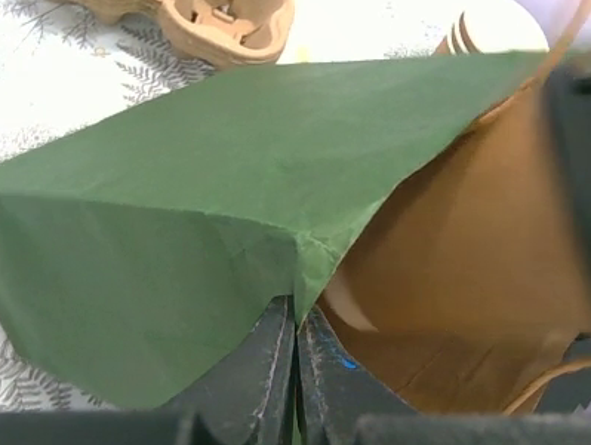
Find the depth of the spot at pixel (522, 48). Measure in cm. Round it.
Estimated at 50 centimeters.

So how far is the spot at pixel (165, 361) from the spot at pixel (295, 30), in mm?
Roughly 443 millimeters.

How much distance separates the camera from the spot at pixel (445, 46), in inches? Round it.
Somewhere near 20 inches.

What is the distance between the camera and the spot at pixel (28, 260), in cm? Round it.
Depth: 23 centimeters.

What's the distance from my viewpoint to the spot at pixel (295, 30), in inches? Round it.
I'd estimate 22 inches.

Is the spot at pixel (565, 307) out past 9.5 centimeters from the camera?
yes

